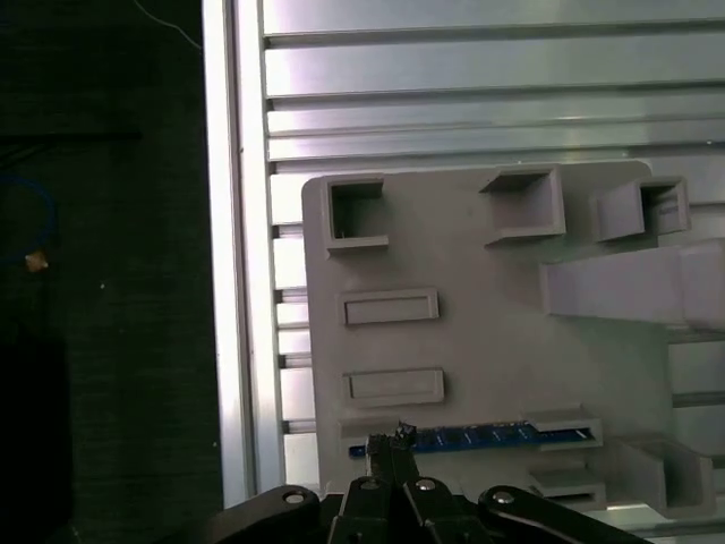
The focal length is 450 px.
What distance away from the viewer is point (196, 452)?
3.539 feet

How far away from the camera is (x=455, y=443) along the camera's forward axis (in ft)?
0.809

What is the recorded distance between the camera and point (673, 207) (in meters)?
0.242

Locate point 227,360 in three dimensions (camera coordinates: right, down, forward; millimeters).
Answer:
(-81, 50, 273)

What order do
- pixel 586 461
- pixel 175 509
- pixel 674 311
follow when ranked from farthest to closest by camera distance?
pixel 175 509
pixel 586 461
pixel 674 311

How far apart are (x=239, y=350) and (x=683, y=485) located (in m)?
0.261

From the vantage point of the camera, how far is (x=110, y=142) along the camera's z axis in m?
1.101

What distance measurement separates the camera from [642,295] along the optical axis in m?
0.174

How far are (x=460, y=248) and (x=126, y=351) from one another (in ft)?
3.440

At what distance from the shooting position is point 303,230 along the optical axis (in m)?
0.272

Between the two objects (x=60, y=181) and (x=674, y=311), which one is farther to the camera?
(x=60, y=181)

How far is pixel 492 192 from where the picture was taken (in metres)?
0.272

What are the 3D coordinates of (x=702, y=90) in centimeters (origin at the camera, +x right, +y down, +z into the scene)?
(21.9, -12.1, 28.5)

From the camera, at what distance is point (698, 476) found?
236 mm

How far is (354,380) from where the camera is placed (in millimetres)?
259

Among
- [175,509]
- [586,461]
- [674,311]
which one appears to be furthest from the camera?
[175,509]

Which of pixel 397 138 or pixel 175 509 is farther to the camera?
pixel 175 509

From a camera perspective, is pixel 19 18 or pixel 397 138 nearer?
pixel 397 138

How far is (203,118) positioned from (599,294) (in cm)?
110.7

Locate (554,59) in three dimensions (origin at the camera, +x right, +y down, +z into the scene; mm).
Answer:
(123, -139, 282)

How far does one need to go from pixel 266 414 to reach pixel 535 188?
0.206 metres

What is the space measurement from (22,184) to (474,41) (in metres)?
1.222

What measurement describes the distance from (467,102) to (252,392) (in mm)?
225
